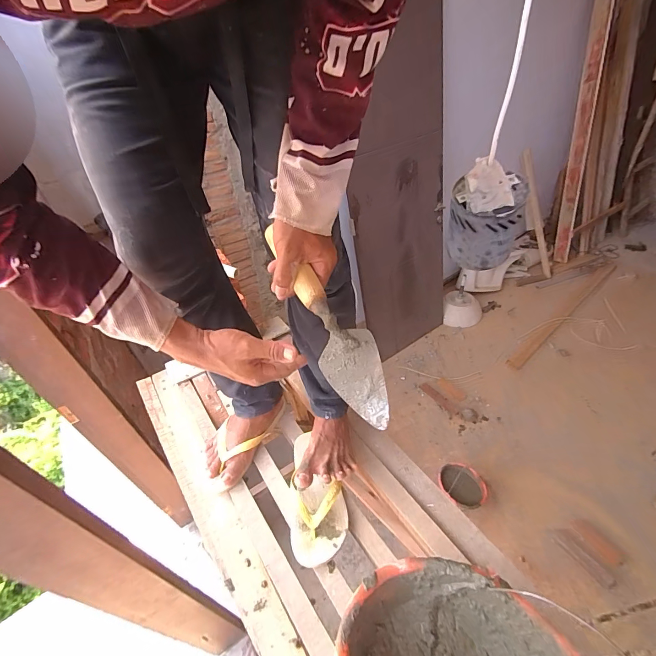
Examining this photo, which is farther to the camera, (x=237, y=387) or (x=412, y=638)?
(x=237, y=387)

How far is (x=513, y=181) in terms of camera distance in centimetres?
66.7

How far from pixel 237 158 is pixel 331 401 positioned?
1.884m

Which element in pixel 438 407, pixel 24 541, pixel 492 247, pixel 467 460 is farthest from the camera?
pixel 438 407

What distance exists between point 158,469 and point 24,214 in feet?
4.647

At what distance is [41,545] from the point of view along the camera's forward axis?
56.9 cm

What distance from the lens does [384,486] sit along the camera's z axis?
66.1 centimetres

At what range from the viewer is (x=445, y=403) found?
9.013ft

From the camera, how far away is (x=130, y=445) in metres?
1.293

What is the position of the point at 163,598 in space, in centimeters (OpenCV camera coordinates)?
(-43.2, 71.0, 90.0)

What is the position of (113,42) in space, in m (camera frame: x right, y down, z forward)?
(-0.245, -0.326, 0.394)

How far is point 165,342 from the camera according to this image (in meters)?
0.389

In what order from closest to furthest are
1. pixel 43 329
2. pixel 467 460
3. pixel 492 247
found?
1. pixel 492 247
2. pixel 43 329
3. pixel 467 460

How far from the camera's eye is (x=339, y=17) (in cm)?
31.5

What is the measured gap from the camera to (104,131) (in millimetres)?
417

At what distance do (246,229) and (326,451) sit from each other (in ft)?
6.392

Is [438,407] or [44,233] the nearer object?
[44,233]

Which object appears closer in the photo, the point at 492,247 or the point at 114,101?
the point at 114,101

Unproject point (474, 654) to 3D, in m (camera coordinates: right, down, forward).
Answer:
(0.182, 0.405, 0.423)

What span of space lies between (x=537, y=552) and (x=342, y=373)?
224.9 cm

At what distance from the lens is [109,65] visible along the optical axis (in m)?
0.399

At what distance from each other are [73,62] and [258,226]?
1.969 meters

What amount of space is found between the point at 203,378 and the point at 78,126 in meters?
0.641
